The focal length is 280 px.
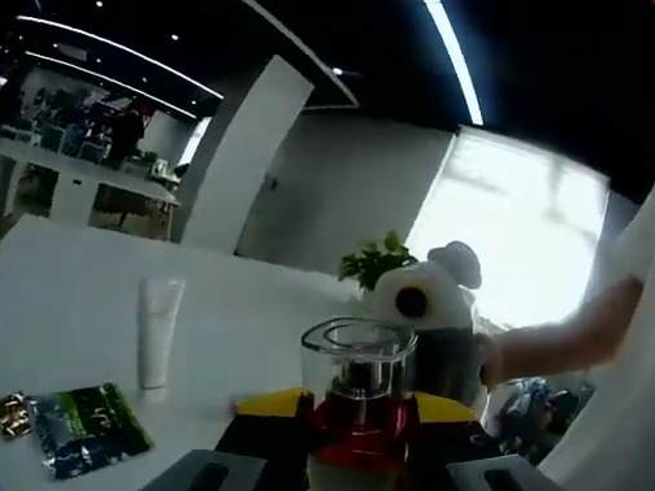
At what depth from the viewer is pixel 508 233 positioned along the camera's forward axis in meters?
2.05

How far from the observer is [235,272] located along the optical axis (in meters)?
1.01

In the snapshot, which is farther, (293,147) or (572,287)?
(293,147)

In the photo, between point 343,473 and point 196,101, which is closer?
point 343,473

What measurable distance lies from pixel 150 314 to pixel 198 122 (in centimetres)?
646.0

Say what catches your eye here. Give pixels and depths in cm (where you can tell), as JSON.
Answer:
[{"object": "green plant", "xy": [372, 261], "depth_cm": 112.8}, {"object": "white table", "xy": [53, 307]}, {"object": "small gold packet", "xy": [11, 413]}, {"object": "green sachet", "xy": [86, 425]}, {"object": "white tube", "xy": [160, 330], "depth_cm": 26.7}, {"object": "white pump bottle", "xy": [355, 365], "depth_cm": 8.4}]

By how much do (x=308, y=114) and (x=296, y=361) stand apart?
384.3 centimetres

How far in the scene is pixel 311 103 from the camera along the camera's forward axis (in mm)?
3565

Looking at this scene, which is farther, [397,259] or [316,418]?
[397,259]

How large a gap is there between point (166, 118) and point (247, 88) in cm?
373.2

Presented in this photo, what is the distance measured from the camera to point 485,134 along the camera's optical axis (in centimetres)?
234.1

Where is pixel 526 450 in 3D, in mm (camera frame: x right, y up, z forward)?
(1108, -1165, 919)

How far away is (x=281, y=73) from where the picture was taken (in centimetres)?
254.2

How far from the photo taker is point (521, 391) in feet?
3.61

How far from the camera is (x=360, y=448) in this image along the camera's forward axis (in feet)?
0.26

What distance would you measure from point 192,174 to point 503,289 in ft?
10.56

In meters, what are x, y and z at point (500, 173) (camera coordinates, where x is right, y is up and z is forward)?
(1.633, 0.733, 2.193)

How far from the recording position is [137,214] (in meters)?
2.73
